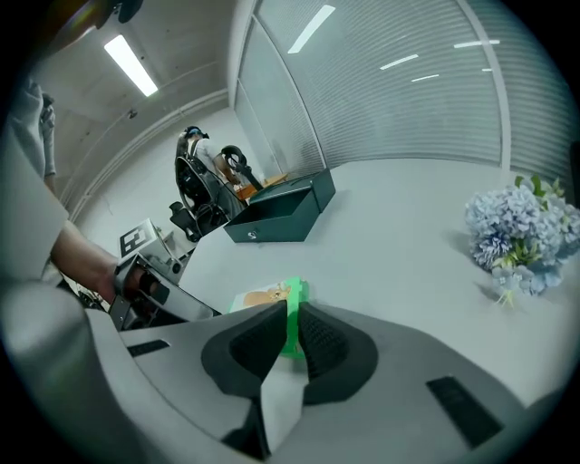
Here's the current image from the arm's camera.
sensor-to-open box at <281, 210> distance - 0.41 m
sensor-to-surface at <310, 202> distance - 0.29 m
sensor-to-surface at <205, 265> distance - 0.35 m
